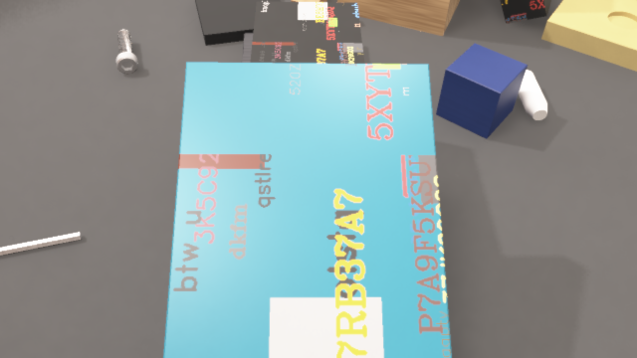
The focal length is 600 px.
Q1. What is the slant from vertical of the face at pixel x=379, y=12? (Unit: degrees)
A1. 0

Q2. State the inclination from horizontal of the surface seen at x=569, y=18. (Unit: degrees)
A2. 0

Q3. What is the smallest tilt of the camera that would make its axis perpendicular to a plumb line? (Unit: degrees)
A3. 46

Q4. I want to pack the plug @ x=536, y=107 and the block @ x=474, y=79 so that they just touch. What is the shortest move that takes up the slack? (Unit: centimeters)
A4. 0.5

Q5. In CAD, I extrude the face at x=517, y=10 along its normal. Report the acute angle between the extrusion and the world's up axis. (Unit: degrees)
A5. 90

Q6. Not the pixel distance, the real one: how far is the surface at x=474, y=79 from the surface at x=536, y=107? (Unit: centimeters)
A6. 4.6

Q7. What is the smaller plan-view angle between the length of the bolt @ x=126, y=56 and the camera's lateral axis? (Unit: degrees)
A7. 74

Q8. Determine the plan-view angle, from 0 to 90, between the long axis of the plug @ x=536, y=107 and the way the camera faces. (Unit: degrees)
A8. 4

